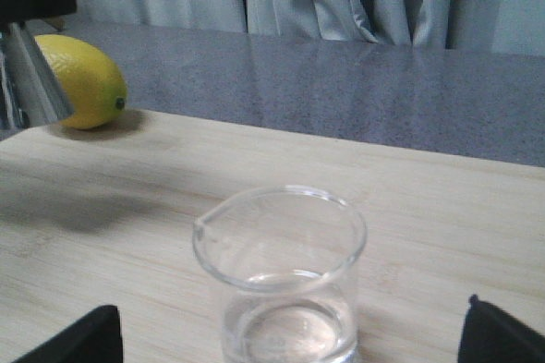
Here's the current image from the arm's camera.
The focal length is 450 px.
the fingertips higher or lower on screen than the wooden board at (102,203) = lower
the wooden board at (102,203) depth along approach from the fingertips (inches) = 5.9
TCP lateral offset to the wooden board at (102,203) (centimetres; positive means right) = -11.1
